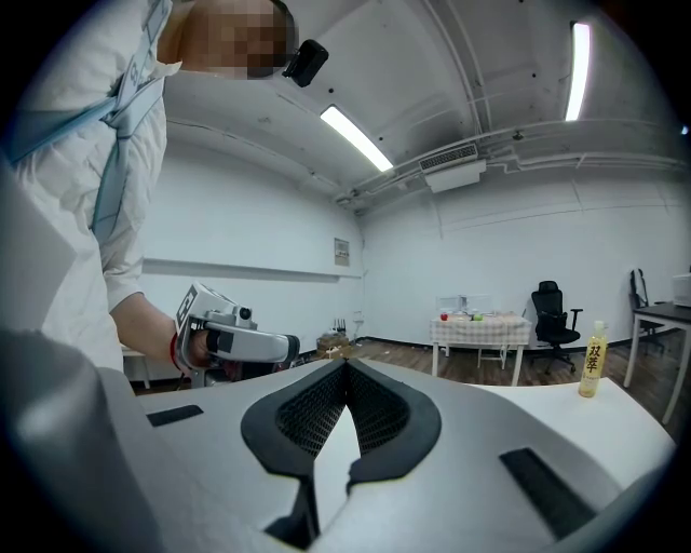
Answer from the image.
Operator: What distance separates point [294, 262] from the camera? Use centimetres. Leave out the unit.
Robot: 255.4
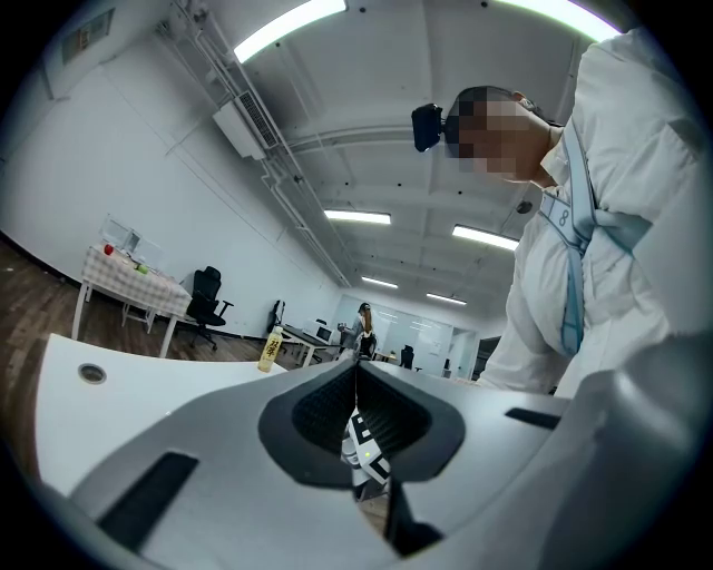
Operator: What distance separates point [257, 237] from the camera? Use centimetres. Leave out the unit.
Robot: 311.9
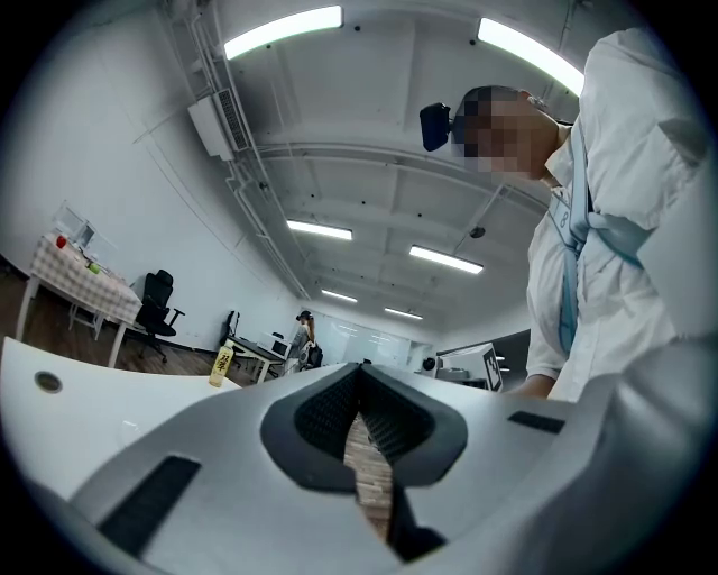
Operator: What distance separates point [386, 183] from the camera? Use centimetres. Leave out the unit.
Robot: 247.4
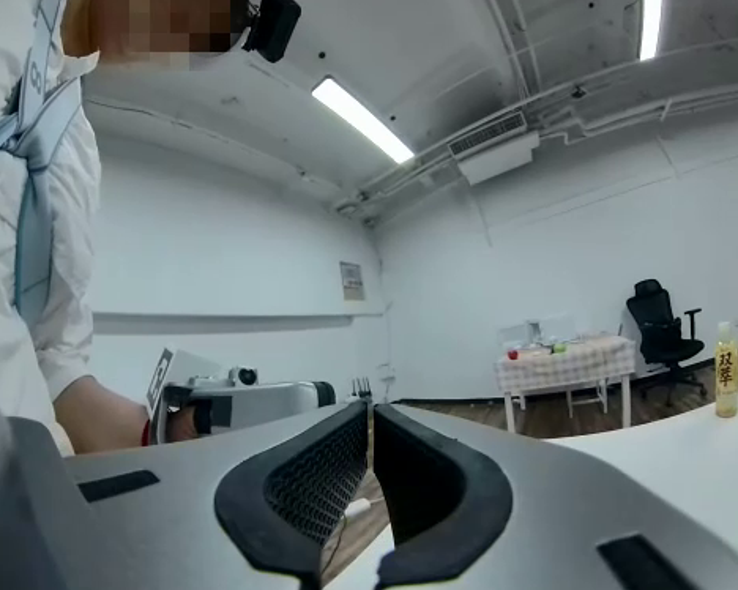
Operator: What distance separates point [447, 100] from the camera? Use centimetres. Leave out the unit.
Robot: 209.4
